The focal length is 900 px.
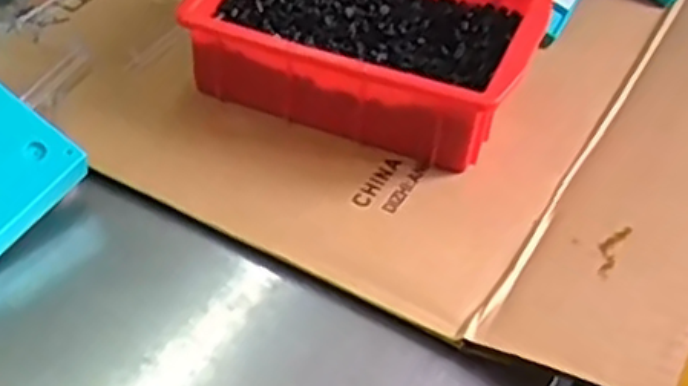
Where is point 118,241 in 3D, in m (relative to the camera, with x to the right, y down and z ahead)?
(-0.129, 0.028, 0.501)

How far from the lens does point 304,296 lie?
47.4 centimetres

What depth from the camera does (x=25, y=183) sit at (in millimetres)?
470

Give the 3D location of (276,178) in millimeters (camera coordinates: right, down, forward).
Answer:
(-40, -8, 526)

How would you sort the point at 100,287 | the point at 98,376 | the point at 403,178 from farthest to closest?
1. the point at 403,178
2. the point at 100,287
3. the point at 98,376

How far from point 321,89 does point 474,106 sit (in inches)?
3.60

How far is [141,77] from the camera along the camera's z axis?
57.3 cm

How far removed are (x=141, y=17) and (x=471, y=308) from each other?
31.1 centimetres

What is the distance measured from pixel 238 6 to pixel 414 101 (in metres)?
0.137

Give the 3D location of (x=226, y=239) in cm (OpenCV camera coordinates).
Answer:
(-6.6, 2.6, 49.7)

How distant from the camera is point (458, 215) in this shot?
1.696ft

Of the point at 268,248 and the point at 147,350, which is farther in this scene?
the point at 268,248

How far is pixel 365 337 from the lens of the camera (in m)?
0.465

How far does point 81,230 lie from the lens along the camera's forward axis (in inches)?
19.98

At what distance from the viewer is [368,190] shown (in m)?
0.522

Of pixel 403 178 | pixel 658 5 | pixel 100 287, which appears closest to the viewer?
pixel 100 287

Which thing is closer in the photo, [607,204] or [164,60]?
[607,204]

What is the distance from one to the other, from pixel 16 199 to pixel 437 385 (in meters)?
0.239

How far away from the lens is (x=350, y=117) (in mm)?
541

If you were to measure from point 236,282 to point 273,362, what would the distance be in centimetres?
5.2

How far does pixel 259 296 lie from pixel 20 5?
1.027 ft

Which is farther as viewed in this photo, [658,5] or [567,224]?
[658,5]

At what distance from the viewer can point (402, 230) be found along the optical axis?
19.78 inches
